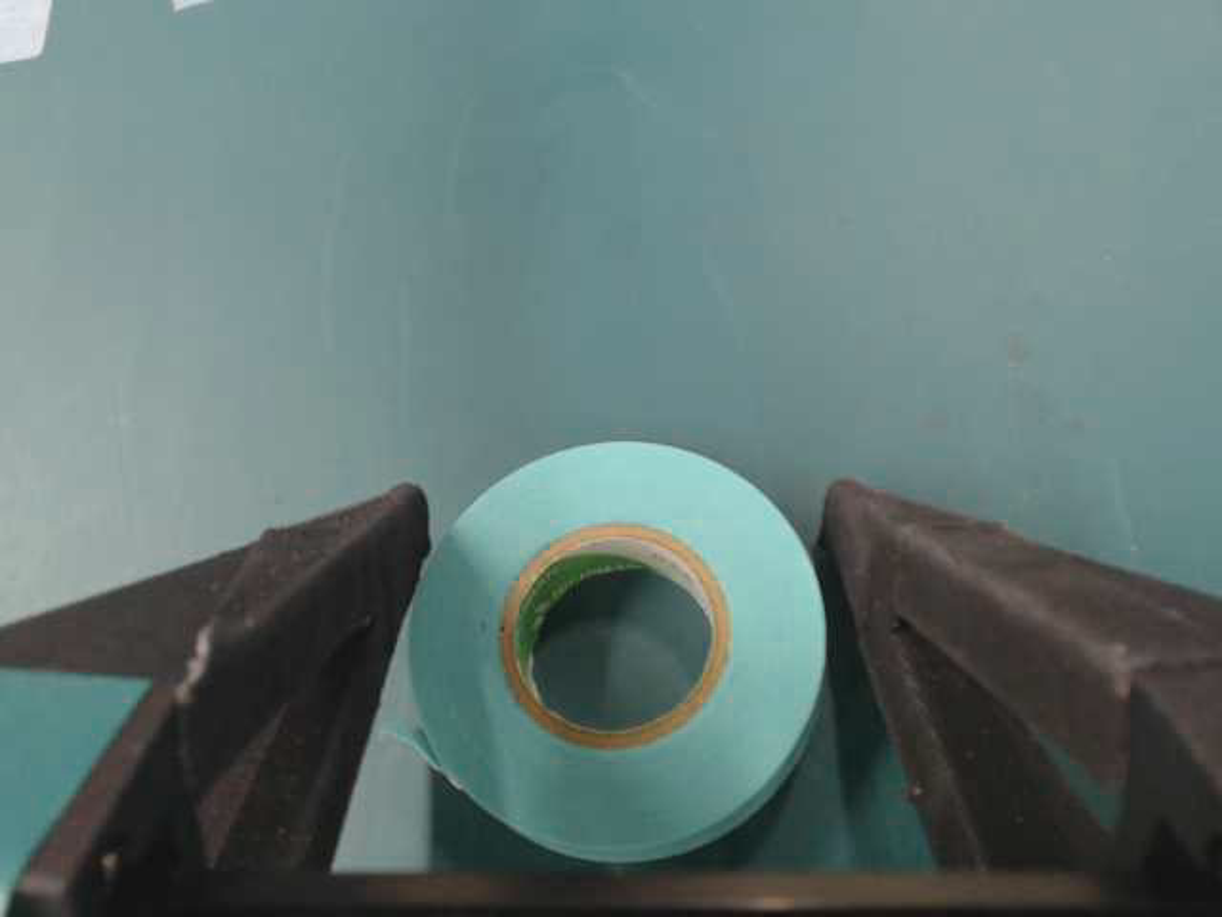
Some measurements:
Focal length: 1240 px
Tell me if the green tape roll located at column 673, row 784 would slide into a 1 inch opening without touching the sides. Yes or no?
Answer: No
